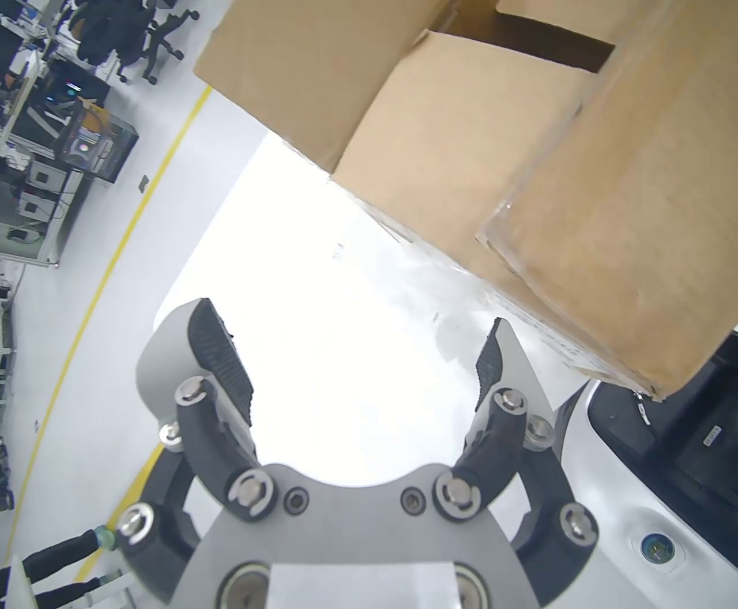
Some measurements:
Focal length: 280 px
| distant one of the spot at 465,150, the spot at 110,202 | the spot at 110,202 |
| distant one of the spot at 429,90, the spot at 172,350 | the spot at 429,90 |
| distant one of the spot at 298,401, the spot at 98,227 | the spot at 98,227 |
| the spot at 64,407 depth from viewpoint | 2167 mm |
